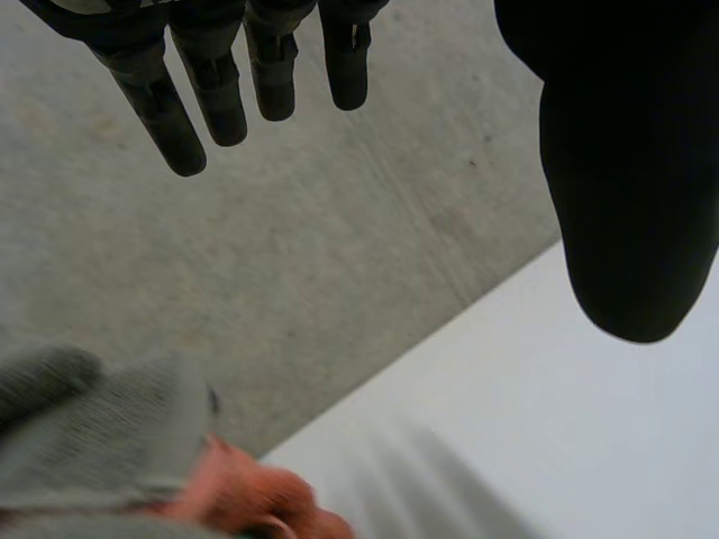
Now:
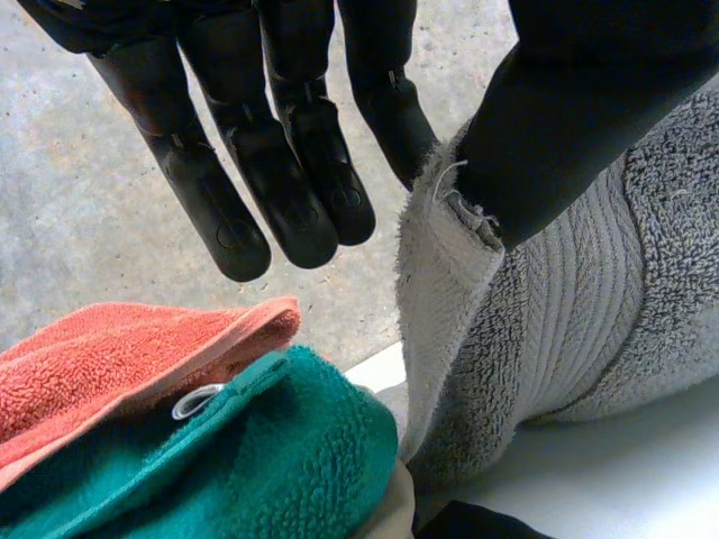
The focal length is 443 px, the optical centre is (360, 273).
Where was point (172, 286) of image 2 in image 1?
[129, 332]
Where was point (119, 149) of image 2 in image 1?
[44, 181]
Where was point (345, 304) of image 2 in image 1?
[330, 328]
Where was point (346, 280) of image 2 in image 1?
[329, 300]
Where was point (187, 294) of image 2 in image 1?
[147, 339]
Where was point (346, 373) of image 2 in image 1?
[339, 404]
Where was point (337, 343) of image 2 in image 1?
[326, 371]
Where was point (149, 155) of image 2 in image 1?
[82, 183]
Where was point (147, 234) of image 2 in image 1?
[92, 276]
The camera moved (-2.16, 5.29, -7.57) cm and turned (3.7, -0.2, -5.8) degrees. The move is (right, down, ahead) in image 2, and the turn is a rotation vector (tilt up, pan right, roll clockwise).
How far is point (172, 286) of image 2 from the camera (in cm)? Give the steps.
In image 1: (129, 332)
Lens distortion: small
Corrected for the turn = (129, 332) rotated by (-3.7, 0.2, 5.8) degrees = (123, 337)
Parallax in y = 337 - 286 = 51 px
Pixels from centre = 337 - 273 = 64 px
Depth = (focal length · move down - pixels from centre · move ahead) / parallax = (443 · 5.29 - 64 · (-7.57)) / 51 = (2343.47 - (-484.48)) / 51 = 2827.95 / 51 = 55.4 cm
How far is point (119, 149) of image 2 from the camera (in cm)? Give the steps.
In image 1: (44, 181)
Lens distortion: small
Corrected for the turn = (44, 181) rotated by (-3.7, 0.2, 5.8) degrees = (60, 180)
Parallax in x = 60 - 119 = -59 px
Pixels from centre = 60 - 360 = -300 px
Depth = (focal length · move right - pixels from centre · move ahead) / parallax = (443 · (-2.16) - (-300) · (-7.57)) / (-59) = (-956.88 - 2271) / (-59) = -3227.88 / (-59) = 54.7 cm
